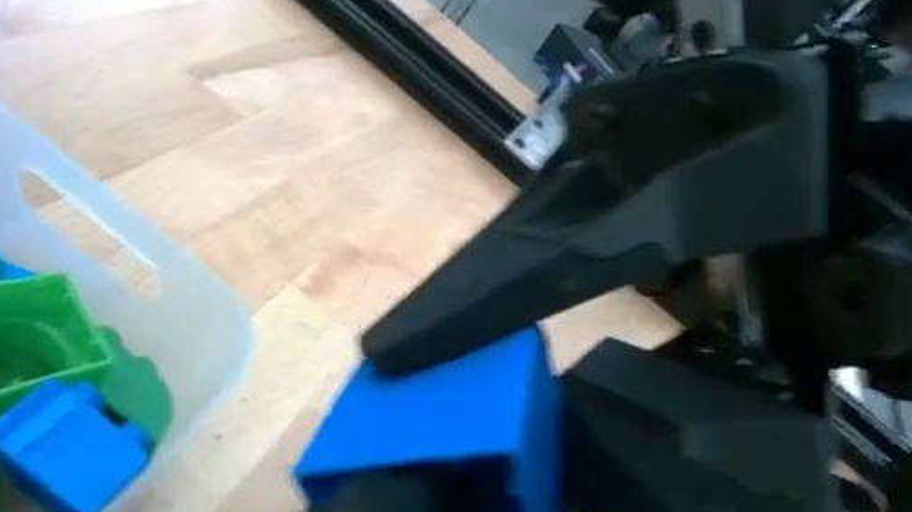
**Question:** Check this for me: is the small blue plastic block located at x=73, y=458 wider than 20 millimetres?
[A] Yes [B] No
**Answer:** A

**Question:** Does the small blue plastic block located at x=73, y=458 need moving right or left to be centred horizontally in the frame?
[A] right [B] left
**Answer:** A

